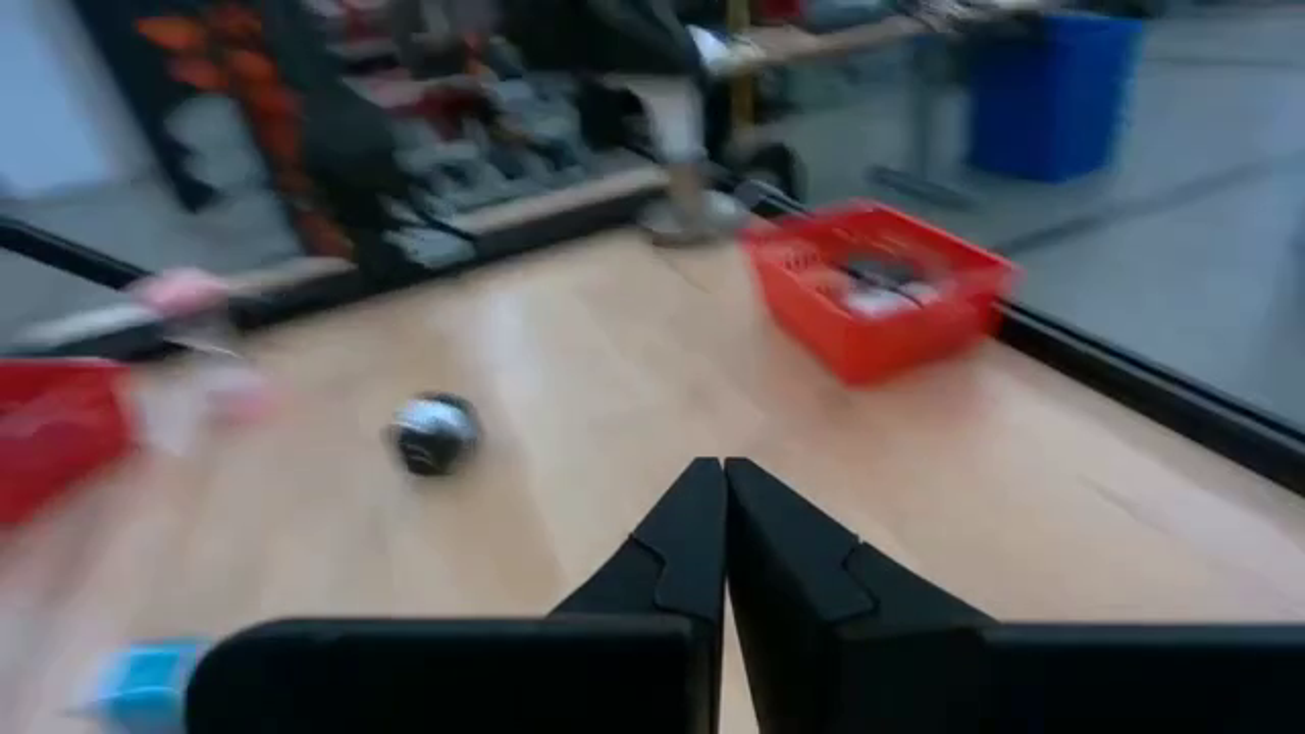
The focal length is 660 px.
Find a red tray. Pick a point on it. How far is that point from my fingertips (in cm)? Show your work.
Where the fingertips would meet: at (720, 482), depth ≈ 10.9 cm
Red tray: at (867, 347), depth ≈ 37.5 cm
Ahead = object depth - fingertip depth = 37.5 - 10.9 = 26.6 cm
Right of the fingertips ≈ 11.0 cm
Down from the fingertips ≈ -3.1 cm
Straight-line distance = √(ahead² + right² + down²) = √(26.6² + 11.0² + (-3.1)²) = 29.0 cm
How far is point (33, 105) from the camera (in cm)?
385.9
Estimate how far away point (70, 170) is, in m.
4.06
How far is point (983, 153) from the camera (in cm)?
302.8
